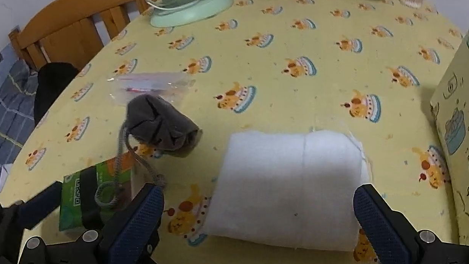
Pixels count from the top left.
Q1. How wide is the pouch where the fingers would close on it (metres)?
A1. about 0.033 m

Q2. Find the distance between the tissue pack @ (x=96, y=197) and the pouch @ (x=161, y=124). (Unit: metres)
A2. about 0.070 m

